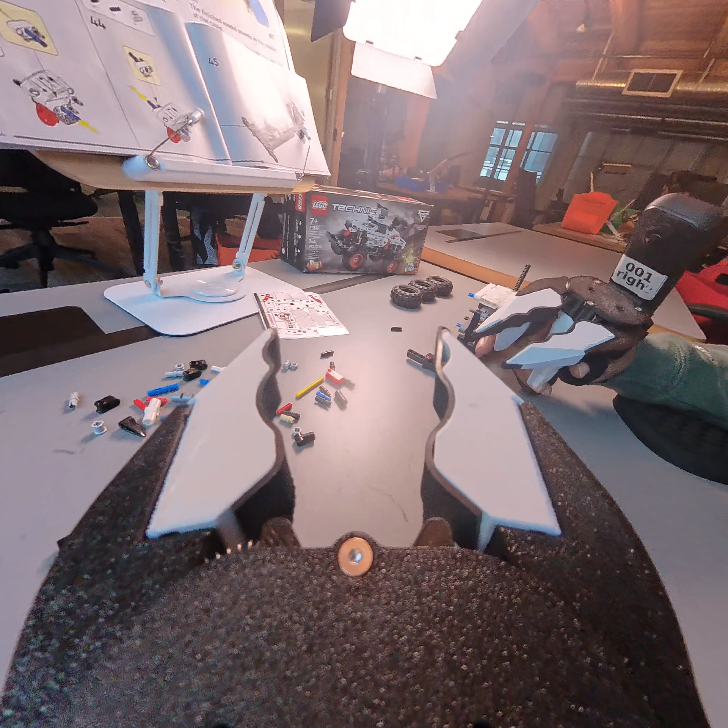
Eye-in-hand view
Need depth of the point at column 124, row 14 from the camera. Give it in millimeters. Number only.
259
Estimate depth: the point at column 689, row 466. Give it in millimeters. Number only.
295
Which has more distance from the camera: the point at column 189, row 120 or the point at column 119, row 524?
point at column 189, row 120
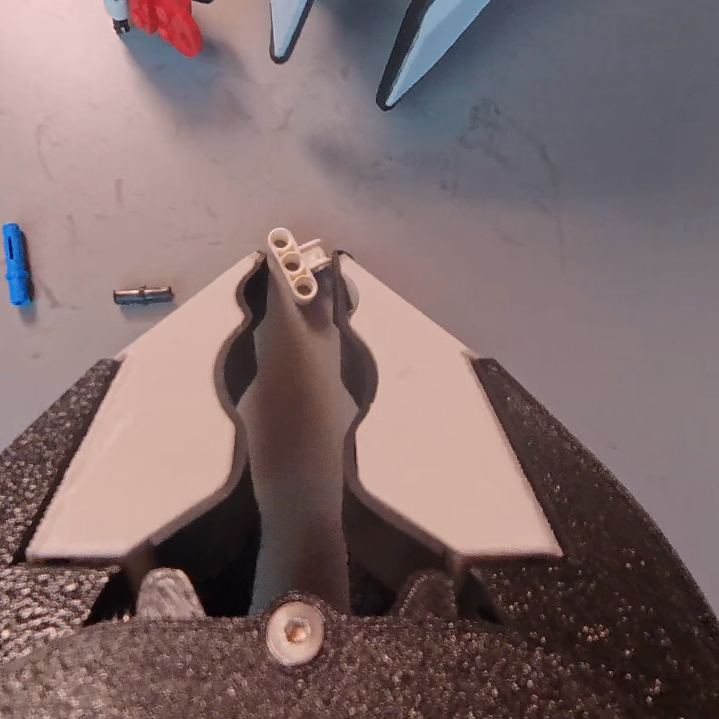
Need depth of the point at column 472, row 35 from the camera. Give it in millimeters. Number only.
172
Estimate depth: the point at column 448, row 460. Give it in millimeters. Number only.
79
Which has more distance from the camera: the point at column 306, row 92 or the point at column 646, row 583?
point at column 306, row 92
